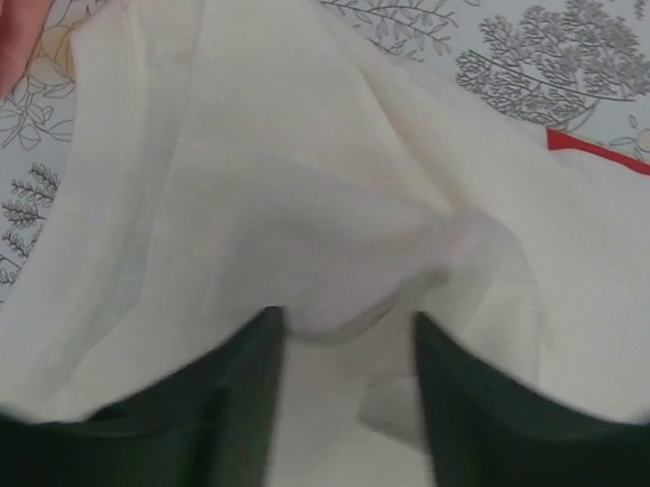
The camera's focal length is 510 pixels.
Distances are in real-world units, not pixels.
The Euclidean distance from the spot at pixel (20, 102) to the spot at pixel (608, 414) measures 27 cm.
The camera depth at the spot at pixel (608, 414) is 19 cm.
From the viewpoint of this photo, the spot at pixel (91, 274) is 21 cm away.
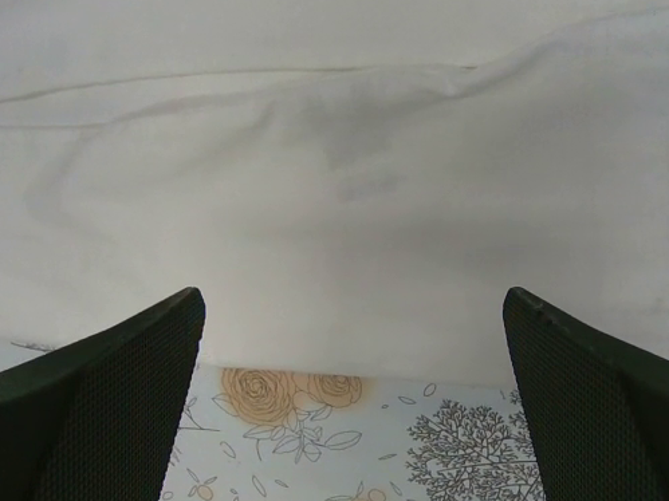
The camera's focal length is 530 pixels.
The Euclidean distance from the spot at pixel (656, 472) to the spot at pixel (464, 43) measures 17 cm.
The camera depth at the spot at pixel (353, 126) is 22 cm.
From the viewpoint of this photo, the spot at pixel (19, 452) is 7 cm away.
